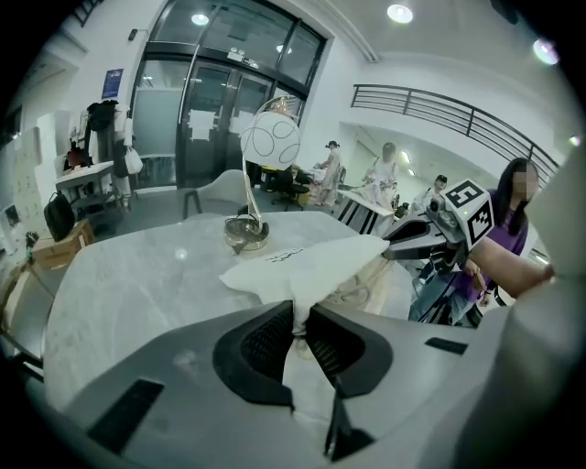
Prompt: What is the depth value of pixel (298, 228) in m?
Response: 0.59 meters

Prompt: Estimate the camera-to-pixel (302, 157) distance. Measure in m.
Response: 3.17 meters

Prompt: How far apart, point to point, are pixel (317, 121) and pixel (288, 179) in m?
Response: 1.75 meters

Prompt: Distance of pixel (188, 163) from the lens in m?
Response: 2.05 meters

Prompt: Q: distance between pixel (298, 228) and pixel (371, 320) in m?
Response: 0.53 meters

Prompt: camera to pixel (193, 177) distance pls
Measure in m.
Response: 2.26 meters

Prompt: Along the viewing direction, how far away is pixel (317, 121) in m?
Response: 2.78 meters

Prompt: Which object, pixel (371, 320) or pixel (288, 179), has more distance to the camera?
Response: pixel (288, 179)

